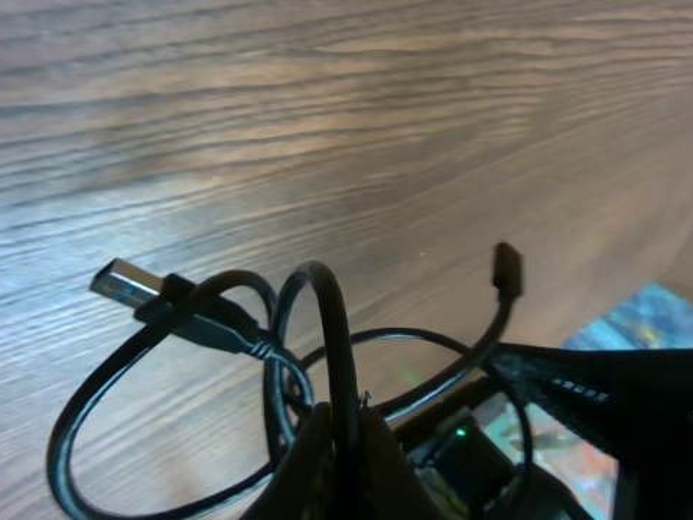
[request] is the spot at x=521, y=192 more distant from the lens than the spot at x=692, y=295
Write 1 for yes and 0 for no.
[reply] 0
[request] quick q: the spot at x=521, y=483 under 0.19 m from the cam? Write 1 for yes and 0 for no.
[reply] 0
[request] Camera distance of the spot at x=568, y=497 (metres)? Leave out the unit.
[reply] 0.392
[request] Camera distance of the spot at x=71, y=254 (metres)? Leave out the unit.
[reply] 0.179
